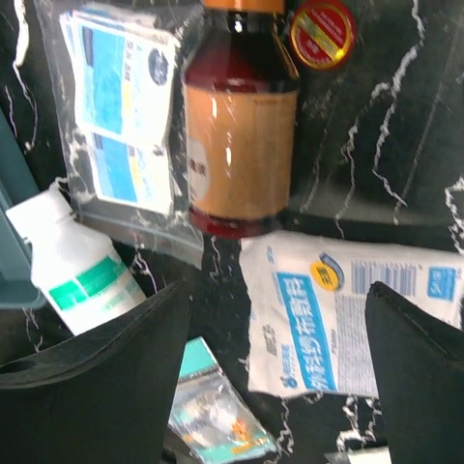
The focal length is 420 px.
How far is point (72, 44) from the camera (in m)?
0.193
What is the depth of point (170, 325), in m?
0.124
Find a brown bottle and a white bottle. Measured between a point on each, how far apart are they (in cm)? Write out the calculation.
Brown bottle: at (242, 79), depth ≈ 14.3 cm
White bottle: at (85, 282), depth ≈ 21.9 cm
Difference in the image plane ≈ 11.9 cm
Depth difference = 21.9 - 14.3 = 7.6 cm
Total distance = sqrt(difference in the image plane^2 + depth difference^2) = sqrt(11.9^2 + 7.6^2) = 14.1 cm
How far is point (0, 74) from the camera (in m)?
0.223
